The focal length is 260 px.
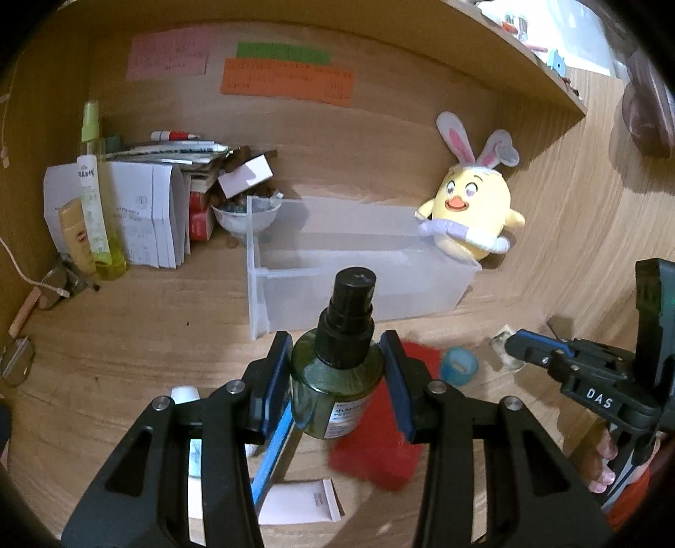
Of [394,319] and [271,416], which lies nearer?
[271,416]

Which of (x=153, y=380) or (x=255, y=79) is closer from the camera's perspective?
(x=153, y=380)

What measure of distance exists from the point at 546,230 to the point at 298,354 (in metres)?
0.461

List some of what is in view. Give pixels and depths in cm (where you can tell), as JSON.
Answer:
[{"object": "dark green spray bottle", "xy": [337, 379], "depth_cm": 9.0}, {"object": "tall yellow-green bottle", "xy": [95, 202]}, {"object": "clear plastic bin", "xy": [302, 294]}, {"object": "blue tape roll", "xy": [459, 366], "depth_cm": 23.0}, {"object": "yellow bunny-eared plush", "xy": [468, 210], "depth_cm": 38.1}, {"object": "bowl", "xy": [242, 215]}]

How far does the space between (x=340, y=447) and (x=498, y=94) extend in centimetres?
64.2

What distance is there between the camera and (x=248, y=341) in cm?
22.6

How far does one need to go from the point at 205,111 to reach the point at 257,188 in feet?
0.526

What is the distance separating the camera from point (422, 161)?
0.451 m

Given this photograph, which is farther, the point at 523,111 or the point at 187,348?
the point at 523,111

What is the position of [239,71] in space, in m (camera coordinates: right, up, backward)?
(-0.148, 0.304, -0.285)

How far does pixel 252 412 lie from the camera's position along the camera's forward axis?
0.217ft

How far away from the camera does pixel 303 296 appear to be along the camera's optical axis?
0.714 ft

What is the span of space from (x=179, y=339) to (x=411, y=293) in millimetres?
237

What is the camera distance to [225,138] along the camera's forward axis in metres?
0.344

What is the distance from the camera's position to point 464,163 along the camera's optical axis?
41.2 cm

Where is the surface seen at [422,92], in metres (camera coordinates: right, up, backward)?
(0.152, 0.323, -0.366)

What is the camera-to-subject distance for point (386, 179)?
45.9cm

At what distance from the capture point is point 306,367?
0.094 metres
